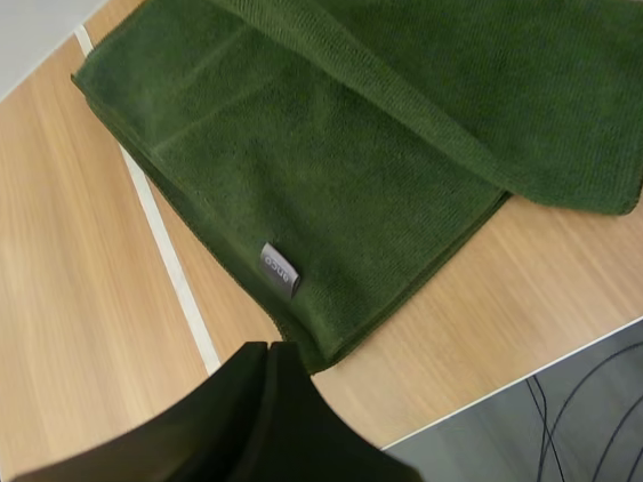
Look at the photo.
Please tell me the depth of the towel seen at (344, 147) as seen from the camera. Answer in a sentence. The towel seen at (344, 147) sits about 28.7cm away.
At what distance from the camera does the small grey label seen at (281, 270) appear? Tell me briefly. About 28.5cm from the camera.
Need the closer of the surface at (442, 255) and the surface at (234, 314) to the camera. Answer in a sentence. The closer one is the surface at (442, 255).
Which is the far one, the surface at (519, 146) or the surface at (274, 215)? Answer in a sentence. The surface at (274, 215) is further.
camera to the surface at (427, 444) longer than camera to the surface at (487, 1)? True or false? true
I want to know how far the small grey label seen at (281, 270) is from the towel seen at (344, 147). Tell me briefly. Around 8.8cm, point to point.
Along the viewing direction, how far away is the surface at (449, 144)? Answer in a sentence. I'd estimate 26.0cm.
